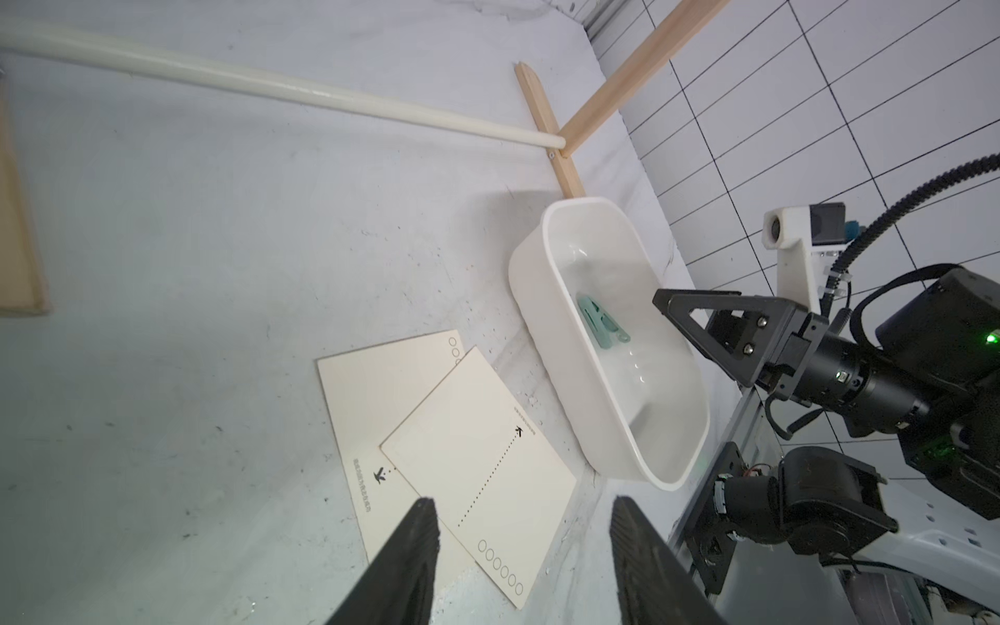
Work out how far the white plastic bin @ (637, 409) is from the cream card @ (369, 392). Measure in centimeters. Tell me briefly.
Looks like 28.7 cm.
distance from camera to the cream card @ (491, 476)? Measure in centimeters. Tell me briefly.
About 24.7 cm from the camera.
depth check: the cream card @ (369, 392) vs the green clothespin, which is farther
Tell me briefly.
Looks like the green clothespin.
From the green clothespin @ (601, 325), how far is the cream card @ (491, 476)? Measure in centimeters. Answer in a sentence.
It's about 18.7 cm.
